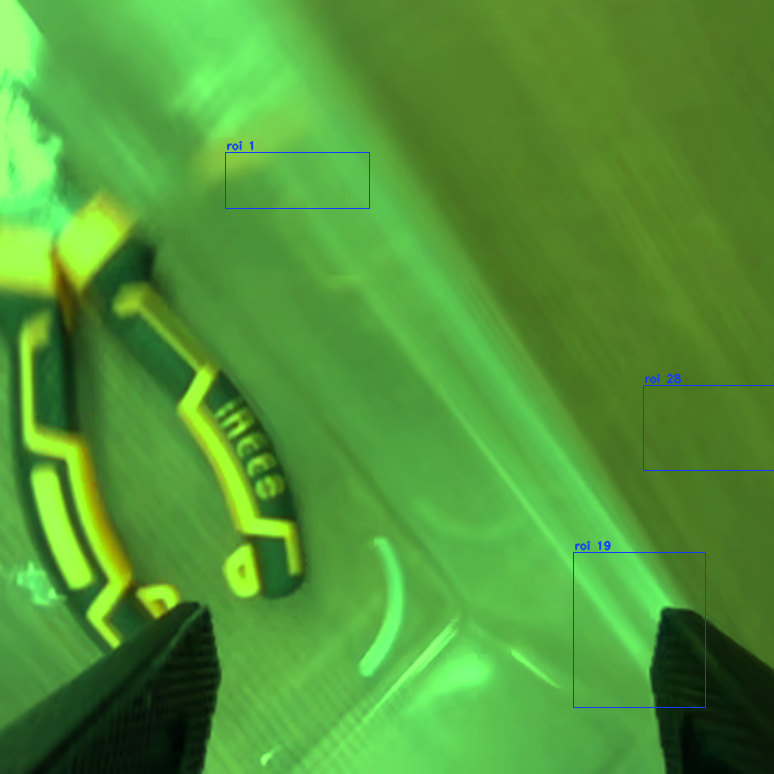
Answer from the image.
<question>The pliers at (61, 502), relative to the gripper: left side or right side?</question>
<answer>Confirmed: left.</answer>
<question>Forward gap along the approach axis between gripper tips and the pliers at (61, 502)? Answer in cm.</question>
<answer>Approximately 5.7 centimeters.</answer>
